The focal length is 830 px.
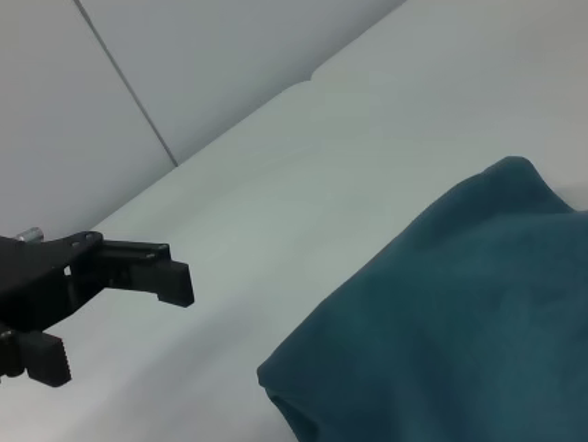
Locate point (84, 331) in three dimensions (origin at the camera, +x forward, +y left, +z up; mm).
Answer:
(701, 179, -95)

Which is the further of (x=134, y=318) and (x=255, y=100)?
(x=255, y=100)

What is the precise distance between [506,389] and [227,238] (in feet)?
1.16

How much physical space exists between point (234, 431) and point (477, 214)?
8.37 inches

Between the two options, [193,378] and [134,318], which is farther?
[134,318]

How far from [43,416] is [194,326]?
0.13 m

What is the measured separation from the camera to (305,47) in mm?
991

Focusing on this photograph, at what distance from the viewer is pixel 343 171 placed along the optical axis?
2.357 ft

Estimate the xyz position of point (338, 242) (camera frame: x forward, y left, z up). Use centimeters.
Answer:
(62.2, -3.3, -1.6)

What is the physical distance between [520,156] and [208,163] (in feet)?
1.28

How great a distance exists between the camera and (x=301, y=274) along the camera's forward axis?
1.999ft

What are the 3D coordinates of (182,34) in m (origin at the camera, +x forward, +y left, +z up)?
(0.915, 0.124, 0.207)

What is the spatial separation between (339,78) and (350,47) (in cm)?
8.1

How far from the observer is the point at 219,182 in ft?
2.73

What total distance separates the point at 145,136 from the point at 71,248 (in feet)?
1.71

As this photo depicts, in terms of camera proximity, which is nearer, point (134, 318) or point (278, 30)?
point (134, 318)

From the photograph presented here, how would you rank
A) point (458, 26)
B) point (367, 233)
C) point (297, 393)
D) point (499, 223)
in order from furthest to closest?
1. point (458, 26)
2. point (367, 233)
3. point (499, 223)
4. point (297, 393)

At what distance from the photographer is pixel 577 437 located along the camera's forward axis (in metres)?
0.37

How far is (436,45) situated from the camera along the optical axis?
85.2 cm

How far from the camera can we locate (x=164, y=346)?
0.62 m

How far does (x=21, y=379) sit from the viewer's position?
0.68 meters

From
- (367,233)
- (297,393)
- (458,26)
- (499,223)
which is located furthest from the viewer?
(458,26)

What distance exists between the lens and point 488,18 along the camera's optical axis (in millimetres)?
844
